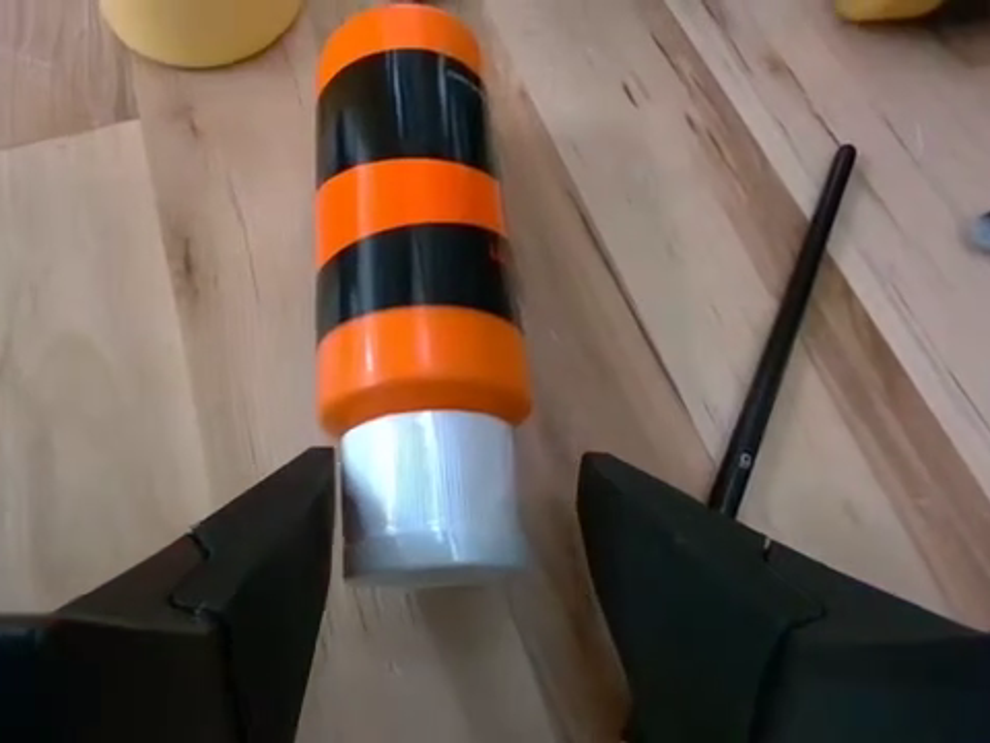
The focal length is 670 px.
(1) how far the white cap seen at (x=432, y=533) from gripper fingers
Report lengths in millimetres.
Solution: About 23 mm.
